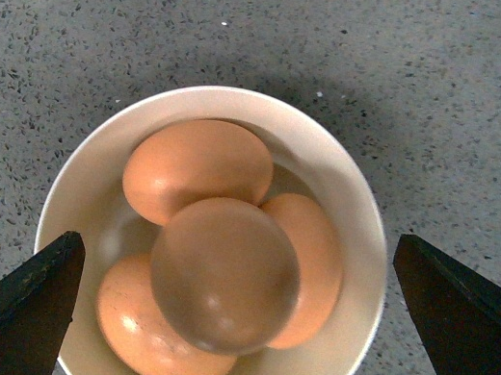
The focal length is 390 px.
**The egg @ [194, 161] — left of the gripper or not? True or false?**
true

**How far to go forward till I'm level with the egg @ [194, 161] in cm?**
3.9

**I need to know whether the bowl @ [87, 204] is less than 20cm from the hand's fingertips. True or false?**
true

